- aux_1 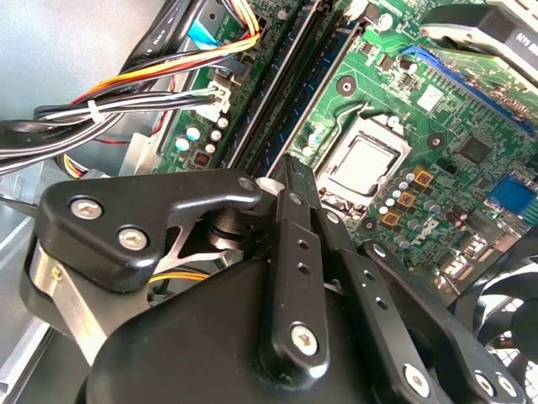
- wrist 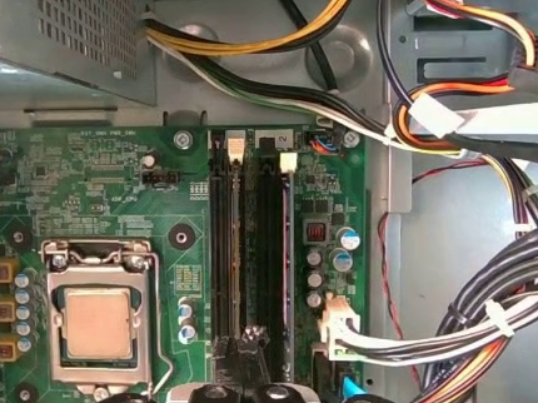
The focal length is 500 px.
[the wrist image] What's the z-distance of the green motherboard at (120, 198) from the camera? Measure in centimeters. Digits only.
22.3
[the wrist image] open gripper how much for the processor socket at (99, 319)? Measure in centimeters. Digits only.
4.7
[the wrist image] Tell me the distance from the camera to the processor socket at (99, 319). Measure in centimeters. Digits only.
22.0
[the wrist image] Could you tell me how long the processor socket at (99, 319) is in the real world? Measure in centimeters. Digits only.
6.7
